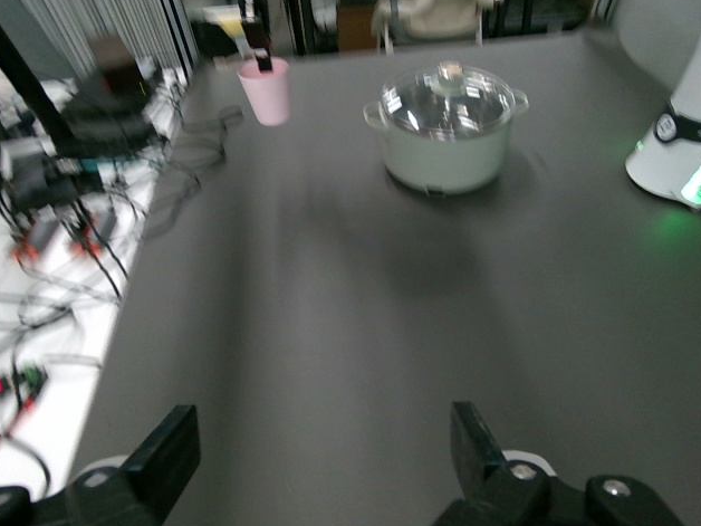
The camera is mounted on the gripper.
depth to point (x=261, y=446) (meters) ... 0.536
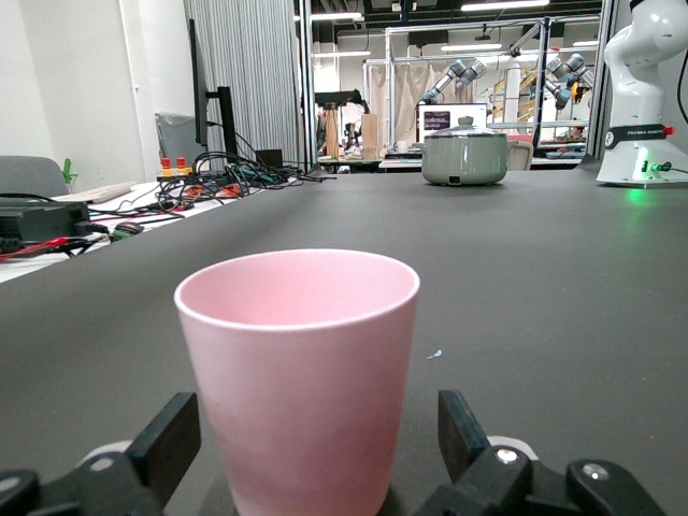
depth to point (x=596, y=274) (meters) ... 0.385
